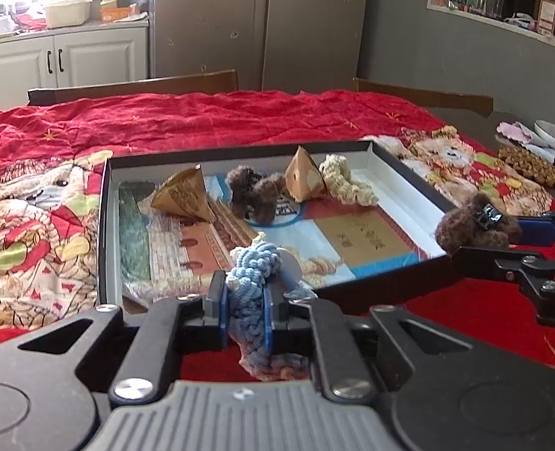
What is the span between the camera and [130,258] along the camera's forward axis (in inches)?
11.16

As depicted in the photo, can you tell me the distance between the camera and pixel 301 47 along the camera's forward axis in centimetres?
144.7

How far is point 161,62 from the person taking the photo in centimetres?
129.8

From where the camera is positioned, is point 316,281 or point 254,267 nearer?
point 254,267

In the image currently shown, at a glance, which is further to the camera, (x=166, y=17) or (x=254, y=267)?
(x=166, y=17)

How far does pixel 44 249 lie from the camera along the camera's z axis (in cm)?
27.3

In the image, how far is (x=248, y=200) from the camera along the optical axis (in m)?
0.335

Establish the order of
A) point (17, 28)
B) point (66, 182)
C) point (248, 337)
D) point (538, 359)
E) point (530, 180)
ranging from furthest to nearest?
1. point (17, 28)
2. point (530, 180)
3. point (66, 182)
4. point (538, 359)
5. point (248, 337)

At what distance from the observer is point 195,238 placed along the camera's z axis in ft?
1.037

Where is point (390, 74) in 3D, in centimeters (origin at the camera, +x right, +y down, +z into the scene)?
(50.9, -64.8, 148.8)

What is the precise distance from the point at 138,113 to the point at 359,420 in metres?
0.570

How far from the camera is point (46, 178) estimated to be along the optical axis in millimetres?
362

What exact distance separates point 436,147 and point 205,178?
1.253ft

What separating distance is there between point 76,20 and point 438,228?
1.879m

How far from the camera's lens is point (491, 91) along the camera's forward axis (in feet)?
3.402

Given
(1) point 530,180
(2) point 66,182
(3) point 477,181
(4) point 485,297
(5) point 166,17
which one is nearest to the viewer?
(4) point 485,297

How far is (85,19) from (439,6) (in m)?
1.593

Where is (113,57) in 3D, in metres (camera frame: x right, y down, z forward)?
(-0.765, -0.783, 1.498)

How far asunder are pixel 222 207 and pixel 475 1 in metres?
1.281

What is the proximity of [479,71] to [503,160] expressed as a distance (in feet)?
2.181

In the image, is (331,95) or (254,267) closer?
(254,267)

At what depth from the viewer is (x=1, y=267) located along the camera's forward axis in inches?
9.96

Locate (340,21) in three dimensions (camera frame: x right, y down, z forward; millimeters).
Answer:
(290, -876, 1431)
